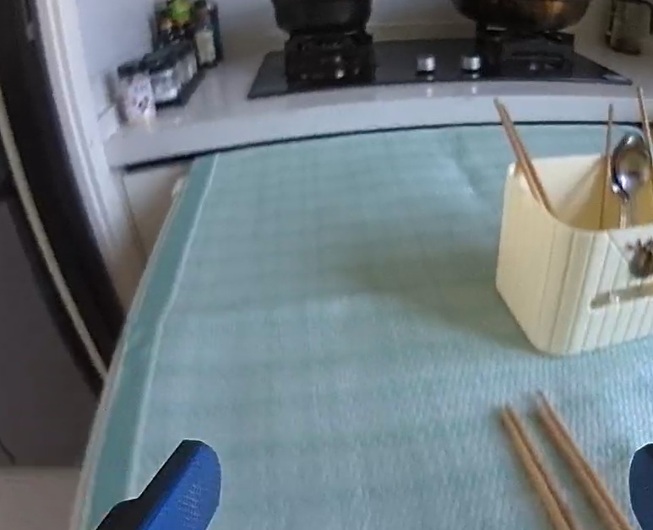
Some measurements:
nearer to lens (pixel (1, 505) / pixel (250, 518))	pixel (250, 518)
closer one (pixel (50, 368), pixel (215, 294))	pixel (215, 294)
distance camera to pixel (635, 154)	41.3 centimeters
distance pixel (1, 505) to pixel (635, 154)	161.2 centimeters
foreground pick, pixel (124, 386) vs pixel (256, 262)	pixel (124, 386)
